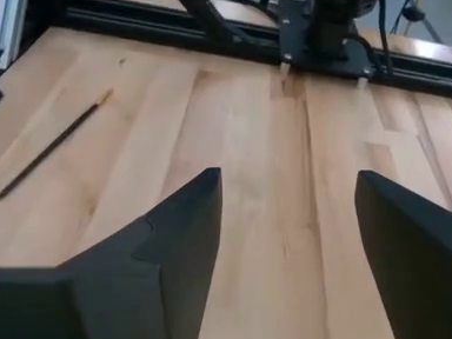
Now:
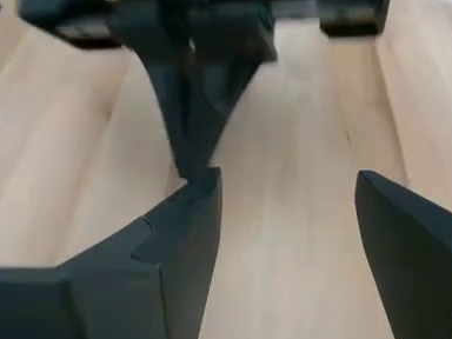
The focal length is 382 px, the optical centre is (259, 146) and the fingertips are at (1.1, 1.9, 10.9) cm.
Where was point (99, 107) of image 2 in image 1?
[84, 201]
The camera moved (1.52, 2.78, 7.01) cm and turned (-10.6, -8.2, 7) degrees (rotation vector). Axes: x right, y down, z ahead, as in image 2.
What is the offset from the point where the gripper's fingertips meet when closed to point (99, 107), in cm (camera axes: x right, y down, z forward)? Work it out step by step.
In image 1: (84, 201)
Lens distortion: small
With the camera's turn undone = (84, 201) rotated by (10.6, 8.2, -7) degrees = (151, 145)
Parallax in x = 151 - 99 = 52 px
Pixels from centre = 151 - 259 = -108 px
Depth = (focal length · move right - pixels from centre · move ahead) / parallax = (382 · 1.52 - (-108) · 7.01) / 52 = (580.64 - (-757.08)) / 52 = 1337.72 / 52 = 25.7 cm
Right of the camera = (x - centre x) · depth / focal length = (99 - 259) · 25.7 / 382 = -10.8 cm
Down from the camera = (y - centre y) · depth / focal length = (107 - 146) · 25.7 / 382 = -2.6 cm
Offset = (right, down, depth) - fingertips = (-10.8, -2.6, 25.7) - (1.1, 1.9, 10.9) = (-11.9, -4.5, 14.8) cm
Between the fingers? no
